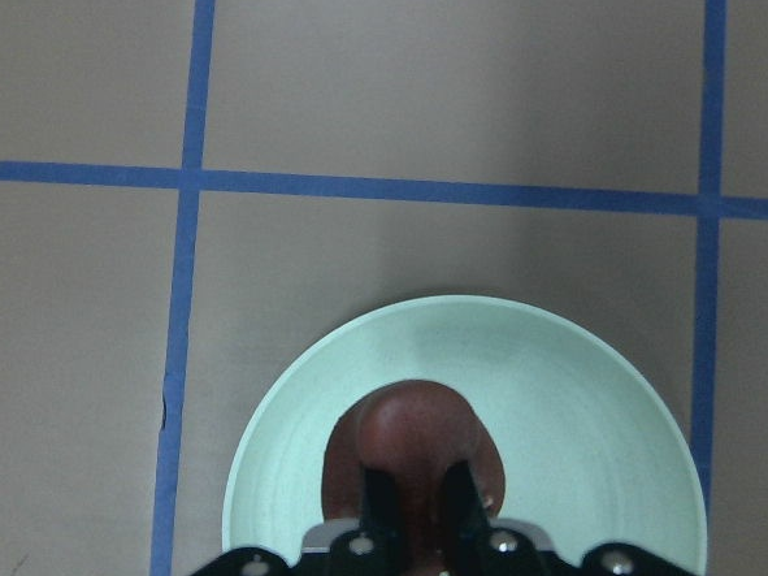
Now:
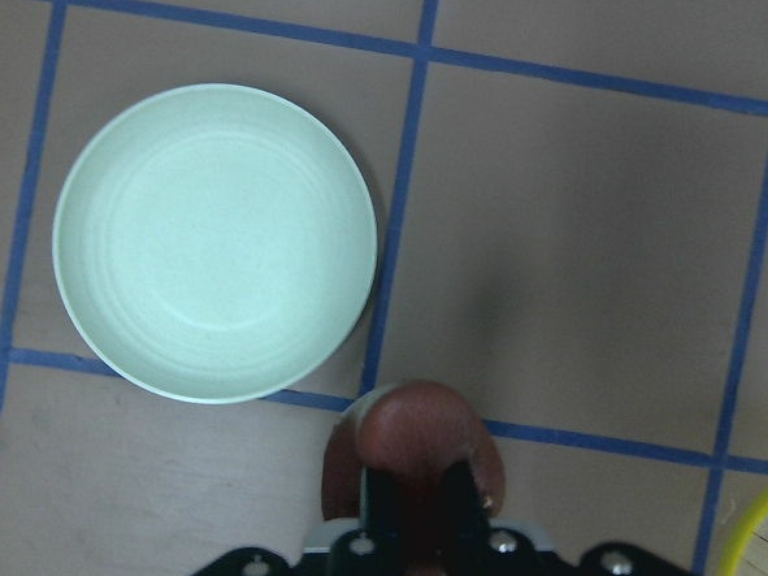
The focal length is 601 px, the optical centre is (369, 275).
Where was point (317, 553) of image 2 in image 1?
on the gripper
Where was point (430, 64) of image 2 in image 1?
[727, 223]
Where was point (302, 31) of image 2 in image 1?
[535, 196]
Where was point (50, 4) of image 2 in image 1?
[179, 195]
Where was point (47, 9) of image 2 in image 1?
[176, 202]
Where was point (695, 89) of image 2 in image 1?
out of view
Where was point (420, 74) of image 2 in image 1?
[714, 239]
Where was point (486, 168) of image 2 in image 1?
out of view
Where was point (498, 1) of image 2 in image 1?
out of view
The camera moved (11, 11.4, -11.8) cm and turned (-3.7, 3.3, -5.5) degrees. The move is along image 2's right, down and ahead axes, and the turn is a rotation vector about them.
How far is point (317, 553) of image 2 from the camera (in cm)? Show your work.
Same point in image 1: it moves with the camera, so can't triangulate
Depth by eye ≈ 12.1 cm
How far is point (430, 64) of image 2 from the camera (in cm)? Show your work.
Same point in image 1: (727, 223)
Lens distortion: small
Without the rotation = (727, 223) rotated by (3.7, -3.3, 5.5) degrees = (689, 218)
Shift in x = 689 - 430 = 259 px
Pixels from centre = 689 - 369 = 320 px
Depth = (focal length × move right - pixels from centre × move ahead) / shift = (601 × 11 - 320 × (-11.8)) / 259 = (6611 - (-3776)) / 259 = 10387 / 259 = 40.1 cm
